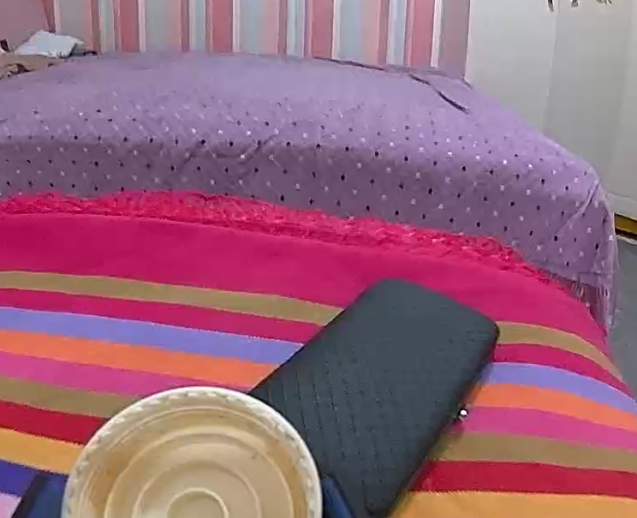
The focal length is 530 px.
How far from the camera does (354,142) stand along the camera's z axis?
901 millimetres

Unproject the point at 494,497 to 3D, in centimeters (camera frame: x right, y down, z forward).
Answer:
(7.8, 9.3, 19.5)

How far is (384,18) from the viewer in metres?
2.560

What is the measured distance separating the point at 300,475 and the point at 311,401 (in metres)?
0.112

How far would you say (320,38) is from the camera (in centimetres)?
262.7

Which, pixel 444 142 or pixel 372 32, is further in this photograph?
pixel 372 32

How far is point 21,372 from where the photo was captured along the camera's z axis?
0.732ft

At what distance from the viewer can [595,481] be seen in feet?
0.679

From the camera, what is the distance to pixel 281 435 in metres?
0.109

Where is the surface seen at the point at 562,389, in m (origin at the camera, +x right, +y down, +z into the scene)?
(0.137, 0.064, 0.263)

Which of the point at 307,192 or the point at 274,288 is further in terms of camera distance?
the point at 307,192

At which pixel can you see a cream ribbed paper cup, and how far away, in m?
(191, 515), 0.097 m

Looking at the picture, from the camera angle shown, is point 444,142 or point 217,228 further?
point 444,142

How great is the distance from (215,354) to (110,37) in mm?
2906

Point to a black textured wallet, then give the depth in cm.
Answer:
(390, 389), 22.8 cm

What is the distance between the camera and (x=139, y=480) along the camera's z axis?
100 mm

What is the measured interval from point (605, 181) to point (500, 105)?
1.093 m

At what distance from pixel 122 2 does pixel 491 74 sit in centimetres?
192.1

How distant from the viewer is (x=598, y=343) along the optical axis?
0.326 meters
